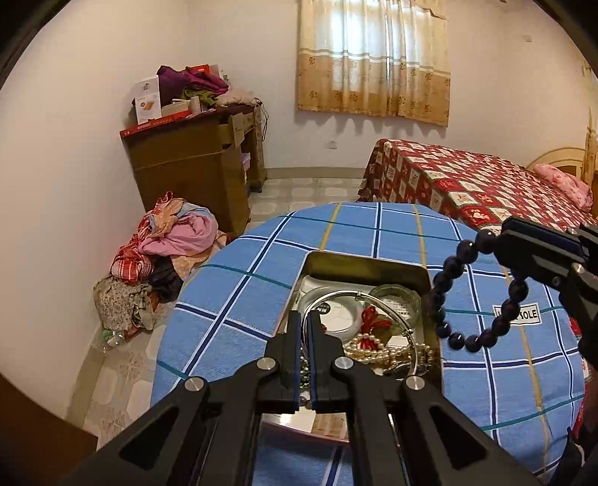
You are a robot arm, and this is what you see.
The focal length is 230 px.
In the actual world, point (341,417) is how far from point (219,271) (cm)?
23.4 cm
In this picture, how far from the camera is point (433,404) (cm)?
4.9 cm
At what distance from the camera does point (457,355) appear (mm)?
189 mm
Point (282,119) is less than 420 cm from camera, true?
Yes
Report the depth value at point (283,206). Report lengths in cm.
180.0 cm
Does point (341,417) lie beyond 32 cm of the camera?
No
